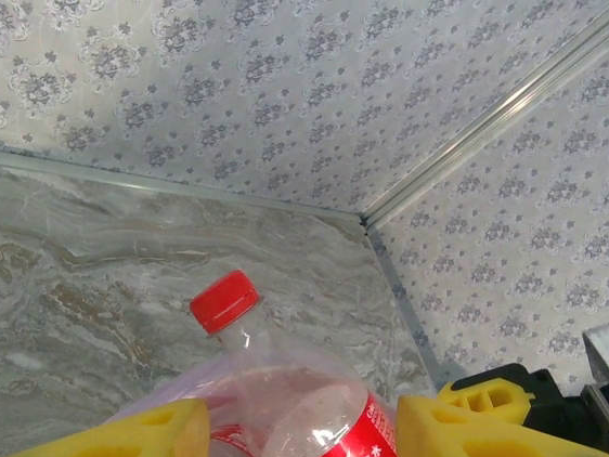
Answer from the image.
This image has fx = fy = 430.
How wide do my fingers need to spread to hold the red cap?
around 2 cm
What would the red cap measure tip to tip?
around 3 cm
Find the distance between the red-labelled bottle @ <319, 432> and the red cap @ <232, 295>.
around 7 cm
